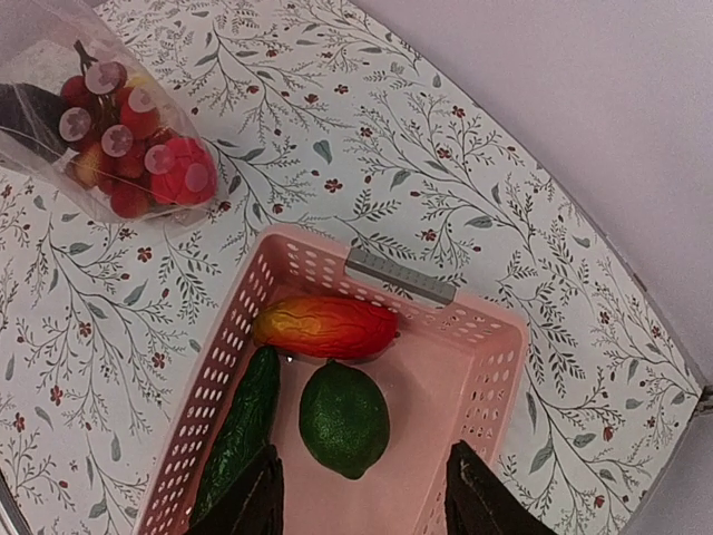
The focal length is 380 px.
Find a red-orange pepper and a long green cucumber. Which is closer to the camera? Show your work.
Red-orange pepper: at (325, 326), depth ≈ 27.6 cm
Long green cucumber: at (238, 429), depth ≈ 24.9 cm
Depths: 24.9 < 27.6
Closer: long green cucumber
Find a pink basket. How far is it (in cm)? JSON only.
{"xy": [490, 368], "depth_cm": 28.4}
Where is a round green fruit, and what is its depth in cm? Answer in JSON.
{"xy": [343, 417], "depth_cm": 24.6}
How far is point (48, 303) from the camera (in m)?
0.298
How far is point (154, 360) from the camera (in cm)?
29.7
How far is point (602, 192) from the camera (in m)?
0.384
